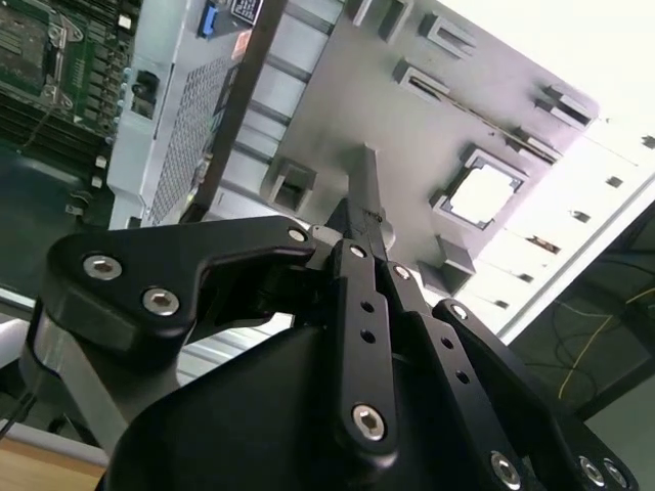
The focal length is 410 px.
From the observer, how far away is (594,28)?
0.298 metres

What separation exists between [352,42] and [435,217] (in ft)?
0.554

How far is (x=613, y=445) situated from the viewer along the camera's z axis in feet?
5.417

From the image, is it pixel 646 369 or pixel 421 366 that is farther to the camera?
pixel 646 369

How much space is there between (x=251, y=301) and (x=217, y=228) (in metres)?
0.022

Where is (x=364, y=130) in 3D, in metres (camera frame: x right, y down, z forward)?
(0.033, -0.094, 0.340)

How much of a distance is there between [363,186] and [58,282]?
232mm

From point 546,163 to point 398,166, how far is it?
117 millimetres

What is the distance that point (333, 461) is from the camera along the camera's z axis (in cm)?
6.0

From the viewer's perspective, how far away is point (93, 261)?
2.90 inches

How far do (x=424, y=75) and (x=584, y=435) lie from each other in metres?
0.266

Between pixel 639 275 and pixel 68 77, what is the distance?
1.639m

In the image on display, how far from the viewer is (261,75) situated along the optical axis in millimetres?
326

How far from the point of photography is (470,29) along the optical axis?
296mm

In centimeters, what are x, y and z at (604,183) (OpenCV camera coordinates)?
(25.1, -5.3, 36.1)

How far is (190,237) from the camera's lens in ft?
0.306

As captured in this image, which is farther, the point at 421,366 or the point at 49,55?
the point at 49,55

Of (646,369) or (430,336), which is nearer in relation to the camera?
(430,336)

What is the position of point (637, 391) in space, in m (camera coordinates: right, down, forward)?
(1.251, 0.598, 1.611)

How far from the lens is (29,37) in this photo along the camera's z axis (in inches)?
11.84

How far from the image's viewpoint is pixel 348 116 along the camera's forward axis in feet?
1.100

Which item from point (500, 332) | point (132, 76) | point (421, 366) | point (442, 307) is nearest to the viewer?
point (421, 366)

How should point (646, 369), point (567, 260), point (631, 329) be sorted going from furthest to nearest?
point (646, 369) → point (631, 329) → point (567, 260)
